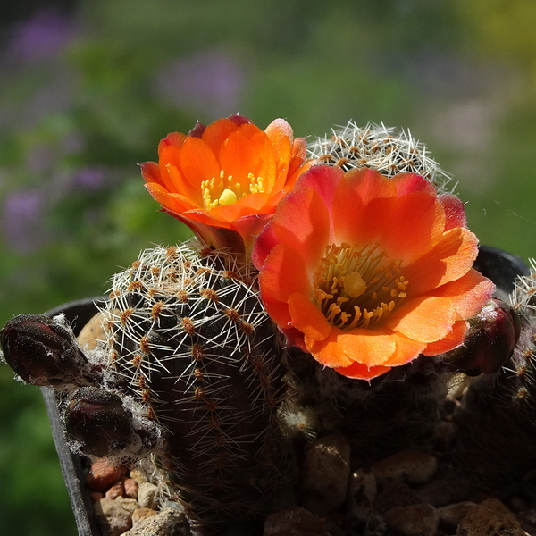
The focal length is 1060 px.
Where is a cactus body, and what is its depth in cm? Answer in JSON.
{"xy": [204, 374], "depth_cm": 15.8}
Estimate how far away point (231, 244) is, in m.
0.17
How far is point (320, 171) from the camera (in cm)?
15.6
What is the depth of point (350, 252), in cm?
16.2
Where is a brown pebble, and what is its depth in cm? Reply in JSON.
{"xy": [406, 467], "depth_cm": 18.6}
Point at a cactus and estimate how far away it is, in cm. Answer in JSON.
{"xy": [377, 153], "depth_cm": 19.3}
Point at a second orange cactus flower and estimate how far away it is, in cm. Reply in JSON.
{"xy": [225, 178], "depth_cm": 17.1}
